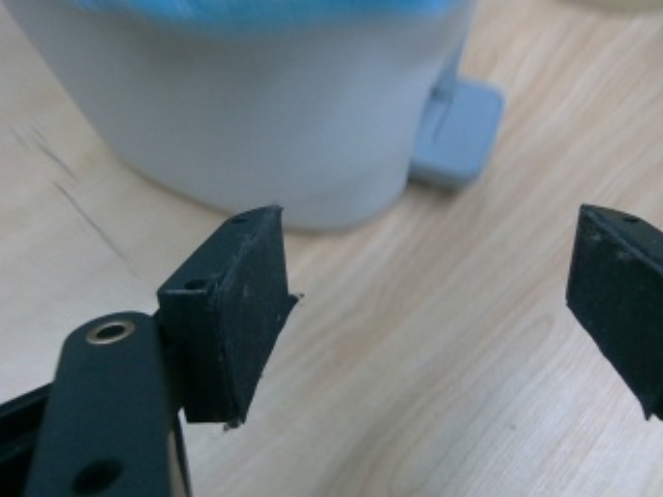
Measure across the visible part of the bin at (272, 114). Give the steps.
True size ≈ 19.9 cm
Edge pixels: (85, 114), (500, 114)
Size in pixels = 500 - 85 = 415 px
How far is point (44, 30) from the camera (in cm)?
15.9
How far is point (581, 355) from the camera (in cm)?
20.1
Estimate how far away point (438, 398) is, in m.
0.19
